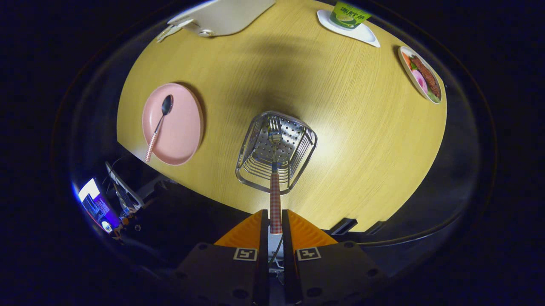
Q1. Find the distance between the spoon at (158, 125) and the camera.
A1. Roughly 25.3 cm.

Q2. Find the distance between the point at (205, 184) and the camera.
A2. Roughly 30.7 cm.

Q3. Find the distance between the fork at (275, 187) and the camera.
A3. Roughly 14.8 cm.

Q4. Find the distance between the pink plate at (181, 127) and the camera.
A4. Roughly 25.5 cm.

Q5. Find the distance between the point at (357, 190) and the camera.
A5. Roughly 27.1 cm.

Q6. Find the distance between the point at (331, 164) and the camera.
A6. Roughly 25.2 cm.

